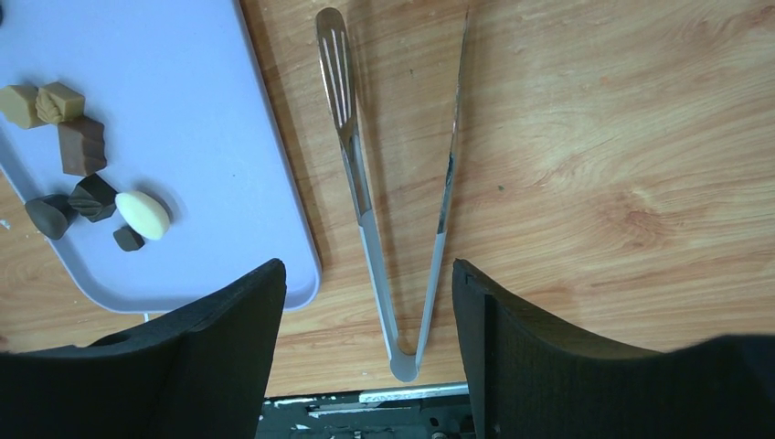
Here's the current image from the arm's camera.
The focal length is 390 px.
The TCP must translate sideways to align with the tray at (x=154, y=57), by 5 inches left.
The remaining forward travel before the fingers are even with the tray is 5 inches.
